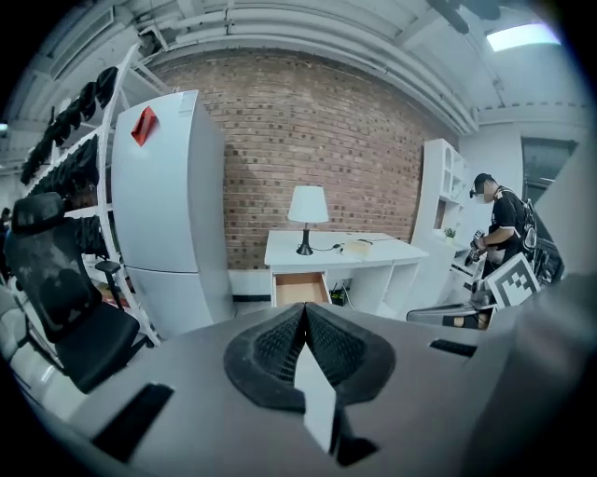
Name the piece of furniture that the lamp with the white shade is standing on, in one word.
Desk
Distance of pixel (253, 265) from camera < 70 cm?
no
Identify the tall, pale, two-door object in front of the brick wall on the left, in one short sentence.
It is a refrigerator.
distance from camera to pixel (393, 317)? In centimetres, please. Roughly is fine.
approx. 108 cm
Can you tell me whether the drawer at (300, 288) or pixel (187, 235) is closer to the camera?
pixel (187, 235)
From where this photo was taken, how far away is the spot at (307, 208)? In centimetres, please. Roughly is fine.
approx. 65 cm
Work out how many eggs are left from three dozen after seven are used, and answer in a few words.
29 eggs
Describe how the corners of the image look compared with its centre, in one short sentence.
The corners are dark, while the centre is well lit.
